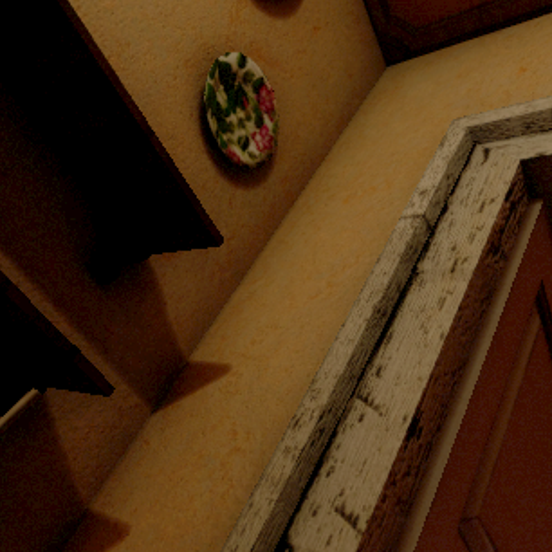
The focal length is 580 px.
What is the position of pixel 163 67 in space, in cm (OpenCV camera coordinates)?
(-28, -49, 148)

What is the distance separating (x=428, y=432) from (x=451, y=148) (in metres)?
0.80

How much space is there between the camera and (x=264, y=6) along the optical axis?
180 centimetres

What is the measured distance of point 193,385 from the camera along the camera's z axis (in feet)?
4.53

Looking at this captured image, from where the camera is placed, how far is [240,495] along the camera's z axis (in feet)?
3.43

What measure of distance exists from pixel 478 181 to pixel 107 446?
1.08m

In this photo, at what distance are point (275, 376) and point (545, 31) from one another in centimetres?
140

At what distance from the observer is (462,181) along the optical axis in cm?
150

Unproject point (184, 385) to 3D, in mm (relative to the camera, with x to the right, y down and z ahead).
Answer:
(-229, 276, 1399)

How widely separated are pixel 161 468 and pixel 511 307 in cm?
85

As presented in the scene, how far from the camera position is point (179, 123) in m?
1.51

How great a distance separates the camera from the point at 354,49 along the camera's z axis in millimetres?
2172

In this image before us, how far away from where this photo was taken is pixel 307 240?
5.41ft

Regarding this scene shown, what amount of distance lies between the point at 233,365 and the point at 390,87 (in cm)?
129

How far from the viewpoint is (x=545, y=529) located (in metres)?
1.51

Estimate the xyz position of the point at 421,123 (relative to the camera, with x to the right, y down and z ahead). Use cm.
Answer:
(43, -44, 186)

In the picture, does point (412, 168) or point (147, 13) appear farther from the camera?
point (412, 168)

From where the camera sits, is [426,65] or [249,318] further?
[426,65]

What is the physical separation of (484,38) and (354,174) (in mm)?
712

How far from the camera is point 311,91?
1.96 metres

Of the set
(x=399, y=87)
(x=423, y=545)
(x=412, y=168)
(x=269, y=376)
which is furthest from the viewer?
(x=399, y=87)

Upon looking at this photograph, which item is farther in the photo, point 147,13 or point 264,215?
point 264,215

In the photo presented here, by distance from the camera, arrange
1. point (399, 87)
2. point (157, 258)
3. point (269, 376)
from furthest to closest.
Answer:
point (399, 87), point (157, 258), point (269, 376)
